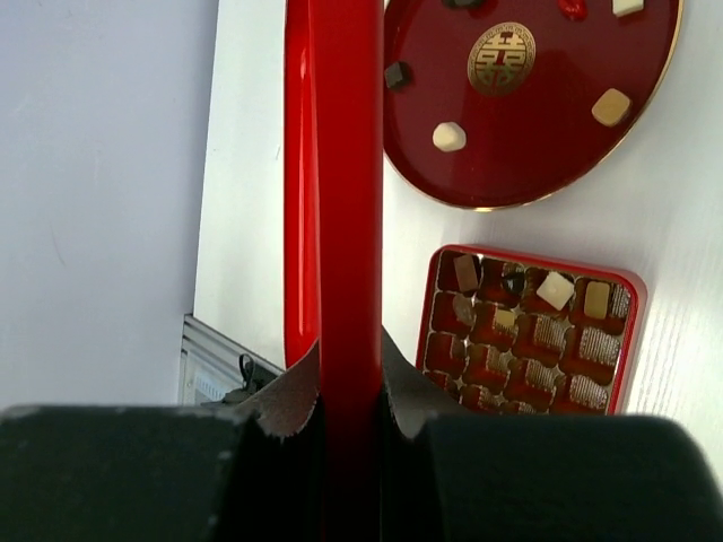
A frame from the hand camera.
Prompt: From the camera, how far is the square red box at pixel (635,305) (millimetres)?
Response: 336 mm.

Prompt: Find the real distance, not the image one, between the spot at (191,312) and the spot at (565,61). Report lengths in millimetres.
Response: Roughly 760 mm in a straight line.

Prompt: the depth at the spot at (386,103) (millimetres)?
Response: Maybe 526 mm.

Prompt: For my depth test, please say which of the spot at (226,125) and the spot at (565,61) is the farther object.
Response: Looks like the spot at (226,125).

